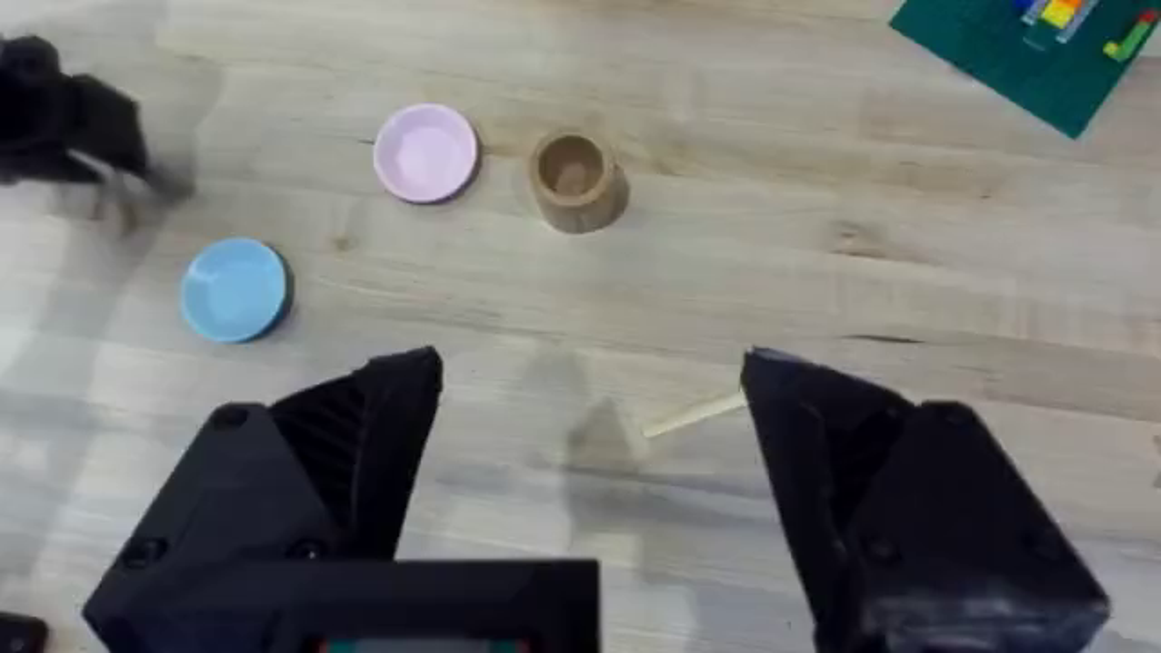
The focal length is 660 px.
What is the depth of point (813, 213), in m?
0.486
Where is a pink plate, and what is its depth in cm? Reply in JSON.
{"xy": [427, 149], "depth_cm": 50.8}
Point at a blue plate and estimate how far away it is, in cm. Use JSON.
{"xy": [238, 289], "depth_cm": 49.7}
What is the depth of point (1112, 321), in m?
0.459
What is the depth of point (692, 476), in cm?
45.7
